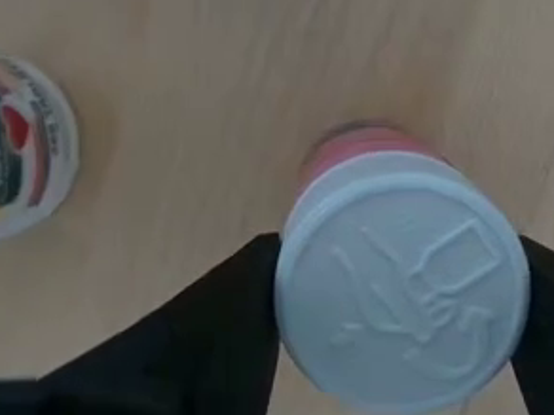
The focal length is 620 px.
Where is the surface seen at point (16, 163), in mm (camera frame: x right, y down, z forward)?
(-56, -10, 138)

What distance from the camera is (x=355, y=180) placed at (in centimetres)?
8.8

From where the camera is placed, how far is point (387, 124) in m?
0.159

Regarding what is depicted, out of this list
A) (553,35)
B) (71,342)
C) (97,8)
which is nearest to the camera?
(97,8)

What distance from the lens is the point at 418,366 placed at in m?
0.090

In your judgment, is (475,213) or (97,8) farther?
(97,8)

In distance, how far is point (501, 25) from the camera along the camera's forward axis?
0.941 feet

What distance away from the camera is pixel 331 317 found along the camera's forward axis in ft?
0.296

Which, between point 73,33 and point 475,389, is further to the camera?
point 73,33

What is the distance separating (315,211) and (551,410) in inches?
1.69

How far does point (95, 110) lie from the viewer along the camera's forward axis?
169mm

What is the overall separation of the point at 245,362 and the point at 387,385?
0.079ft

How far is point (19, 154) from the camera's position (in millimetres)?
140

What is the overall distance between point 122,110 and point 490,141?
0.199 m

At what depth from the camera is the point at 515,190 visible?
0.303m

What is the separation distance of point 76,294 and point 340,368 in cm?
11.2

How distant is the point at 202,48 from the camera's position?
0.528 ft

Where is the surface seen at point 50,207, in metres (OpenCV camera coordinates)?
(-0.058, 0.000, 0.167)

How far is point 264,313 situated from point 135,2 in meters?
0.105

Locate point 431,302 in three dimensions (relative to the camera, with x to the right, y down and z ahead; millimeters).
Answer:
(23, 14, 88)

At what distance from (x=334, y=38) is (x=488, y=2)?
0.041m

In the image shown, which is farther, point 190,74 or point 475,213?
point 190,74

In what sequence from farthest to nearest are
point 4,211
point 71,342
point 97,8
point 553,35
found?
point 553,35 > point 71,342 > point 97,8 > point 4,211
